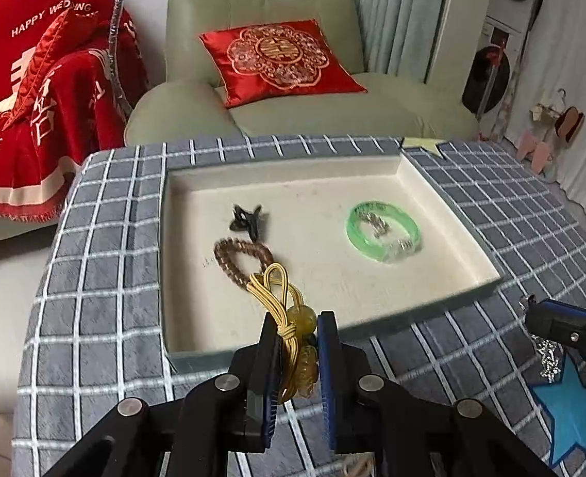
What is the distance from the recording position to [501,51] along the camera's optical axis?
3.811 feet

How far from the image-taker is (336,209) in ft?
1.09

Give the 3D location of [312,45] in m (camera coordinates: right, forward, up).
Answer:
(0.059, 0.875, 0.611)

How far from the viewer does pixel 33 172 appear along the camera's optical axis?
624 mm

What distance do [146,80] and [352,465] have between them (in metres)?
1.58

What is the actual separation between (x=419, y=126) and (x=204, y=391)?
2.763 ft

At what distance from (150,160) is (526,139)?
2325 mm

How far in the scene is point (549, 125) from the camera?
153.0 cm

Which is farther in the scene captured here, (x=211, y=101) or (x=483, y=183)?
(x=211, y=101)

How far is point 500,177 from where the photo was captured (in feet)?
1.48

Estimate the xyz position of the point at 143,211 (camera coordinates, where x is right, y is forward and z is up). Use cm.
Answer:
(-15.9, 31.1, 2.8)

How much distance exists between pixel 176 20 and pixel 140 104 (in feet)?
1.66

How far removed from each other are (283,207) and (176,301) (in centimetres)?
14.9

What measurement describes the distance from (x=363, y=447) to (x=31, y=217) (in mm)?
978

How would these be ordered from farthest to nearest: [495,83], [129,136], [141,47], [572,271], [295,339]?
[495,83]
[141,47]
[129,136]
[572,271]
[295,339]

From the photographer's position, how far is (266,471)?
0.16 meters

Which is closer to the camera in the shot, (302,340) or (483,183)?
(302,340)

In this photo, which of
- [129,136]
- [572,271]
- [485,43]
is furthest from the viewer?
[485,43]

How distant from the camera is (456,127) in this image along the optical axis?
2.531 ft

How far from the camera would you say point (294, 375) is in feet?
0.34

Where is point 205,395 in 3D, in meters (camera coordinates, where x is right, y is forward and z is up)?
(-0.022, 0.070, -0.039)

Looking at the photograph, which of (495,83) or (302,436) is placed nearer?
(302,436)

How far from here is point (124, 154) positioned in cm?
38.1
